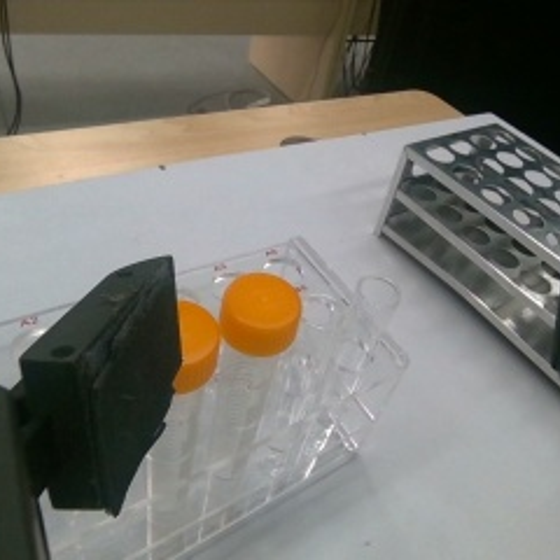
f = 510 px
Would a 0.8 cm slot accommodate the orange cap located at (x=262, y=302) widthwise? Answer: No.
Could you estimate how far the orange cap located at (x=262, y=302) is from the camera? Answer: It's about 5.2 in away.
